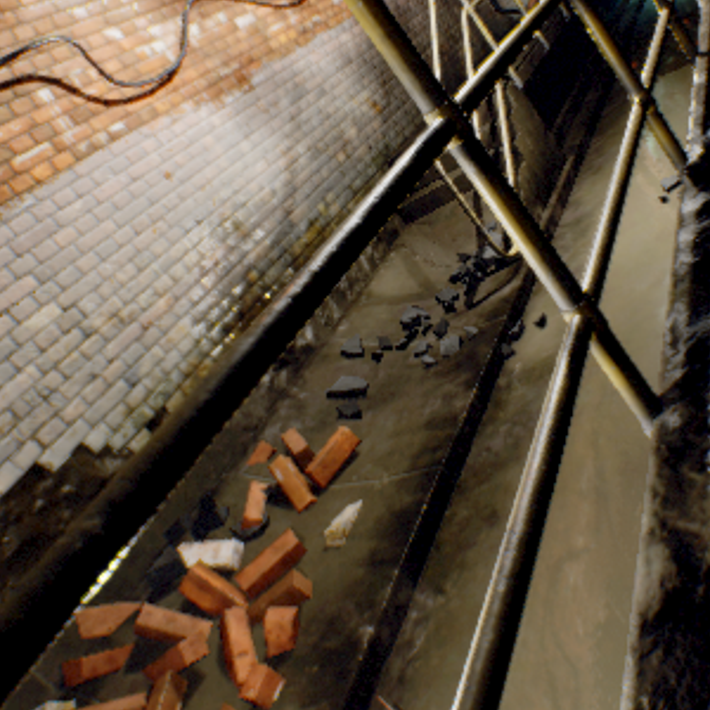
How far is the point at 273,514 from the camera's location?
419cm

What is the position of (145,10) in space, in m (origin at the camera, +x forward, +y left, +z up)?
(5.17, 1.49, 2.45)

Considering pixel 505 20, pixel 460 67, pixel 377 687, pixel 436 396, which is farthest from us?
pixel 505 20

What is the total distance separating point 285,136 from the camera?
5.96 metres

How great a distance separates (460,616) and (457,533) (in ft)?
1.52

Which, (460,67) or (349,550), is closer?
(349,550)

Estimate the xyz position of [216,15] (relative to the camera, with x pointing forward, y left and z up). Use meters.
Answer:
(5.72, 1.10, 2.69)

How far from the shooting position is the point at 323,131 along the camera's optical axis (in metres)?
6.34

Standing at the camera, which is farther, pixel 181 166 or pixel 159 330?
pixel 181 166

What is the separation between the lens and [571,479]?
128 inches

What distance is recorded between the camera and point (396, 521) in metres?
3.66

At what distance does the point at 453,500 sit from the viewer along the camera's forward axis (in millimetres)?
3732

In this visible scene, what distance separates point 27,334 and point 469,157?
3.35 m

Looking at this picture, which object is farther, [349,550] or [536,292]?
[536,292]

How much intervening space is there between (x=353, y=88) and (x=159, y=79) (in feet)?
7.73

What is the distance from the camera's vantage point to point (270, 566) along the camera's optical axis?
3804 millimetres

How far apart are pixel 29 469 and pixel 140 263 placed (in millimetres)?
1333

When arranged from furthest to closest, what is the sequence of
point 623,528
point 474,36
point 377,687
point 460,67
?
1. point 474,36
2. point 460,67
3. point 377,687
4. point 623,528

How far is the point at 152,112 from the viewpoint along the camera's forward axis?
504cm

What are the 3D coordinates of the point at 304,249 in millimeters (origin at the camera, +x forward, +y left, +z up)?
(5751, 374, 828)

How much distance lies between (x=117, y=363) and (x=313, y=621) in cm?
182

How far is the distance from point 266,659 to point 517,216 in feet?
8.63

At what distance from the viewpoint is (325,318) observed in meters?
5.54
